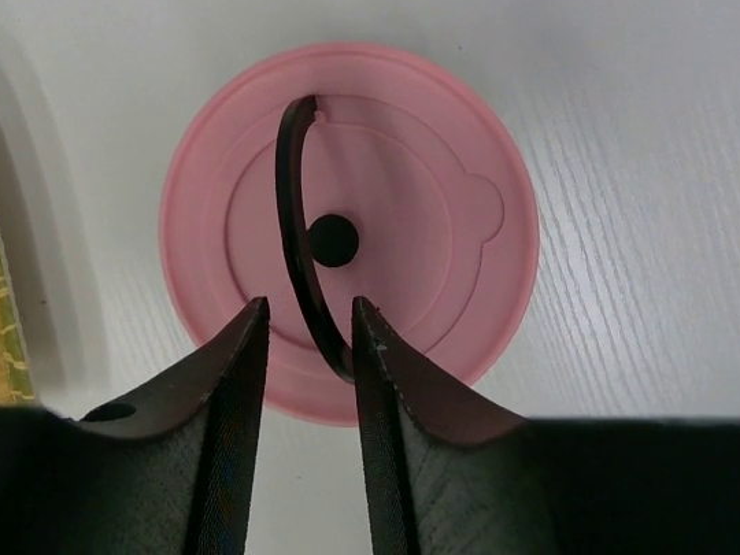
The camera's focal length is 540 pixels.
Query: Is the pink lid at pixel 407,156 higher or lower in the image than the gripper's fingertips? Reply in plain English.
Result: In the image, the pink lid at pixel 407,156 appears higher than the gripper's fingertips.
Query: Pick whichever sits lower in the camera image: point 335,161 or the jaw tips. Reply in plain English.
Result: In the camera image, the jaw tips appear lower than point 335,161.
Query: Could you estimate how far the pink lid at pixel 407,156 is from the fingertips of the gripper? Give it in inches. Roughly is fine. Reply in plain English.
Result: From the end effector fingertips to the pink lid at pixel 407,156 it is 2 in.
